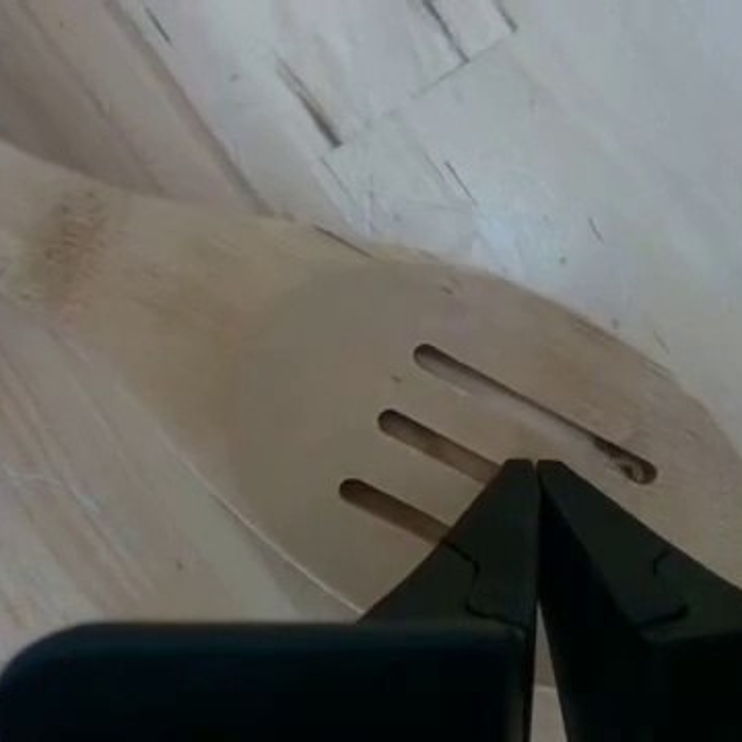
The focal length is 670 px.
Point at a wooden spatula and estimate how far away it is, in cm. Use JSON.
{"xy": [345, 374], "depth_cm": 10.8}
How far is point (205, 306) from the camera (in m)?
0.11
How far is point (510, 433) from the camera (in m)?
0.11
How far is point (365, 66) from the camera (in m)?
0.11
